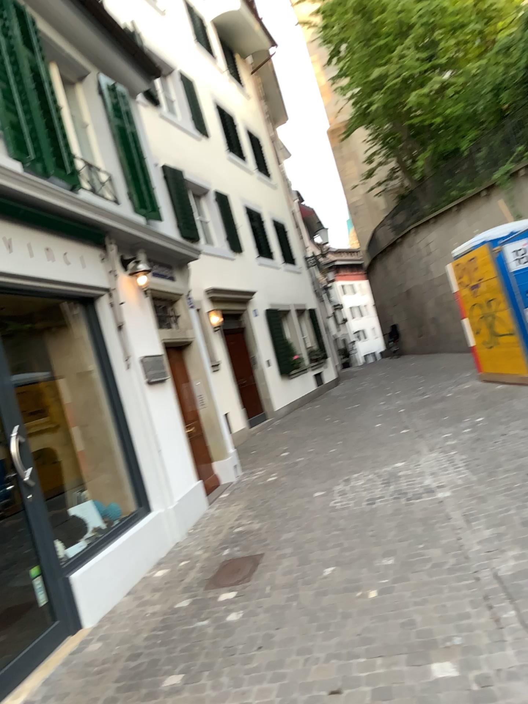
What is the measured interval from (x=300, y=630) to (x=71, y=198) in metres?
3.58

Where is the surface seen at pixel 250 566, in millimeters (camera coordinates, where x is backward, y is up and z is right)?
(-4207, -1555, -106)

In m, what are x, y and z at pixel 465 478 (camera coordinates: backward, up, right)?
(-4.92, -1.08, 1.68)

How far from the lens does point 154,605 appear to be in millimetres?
3971

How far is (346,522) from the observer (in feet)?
15.1

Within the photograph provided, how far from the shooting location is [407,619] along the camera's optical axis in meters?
2.92

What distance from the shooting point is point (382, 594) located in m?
3.25

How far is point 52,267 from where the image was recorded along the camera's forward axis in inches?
179

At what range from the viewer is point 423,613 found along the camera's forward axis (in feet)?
9.61

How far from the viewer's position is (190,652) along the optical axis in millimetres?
3182

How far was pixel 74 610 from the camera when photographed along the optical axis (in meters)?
3.84

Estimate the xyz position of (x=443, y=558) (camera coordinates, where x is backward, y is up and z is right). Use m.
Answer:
(-3.50, -1.25, 1.06)

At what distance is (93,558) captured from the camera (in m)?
4.26

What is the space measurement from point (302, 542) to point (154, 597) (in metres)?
1.14
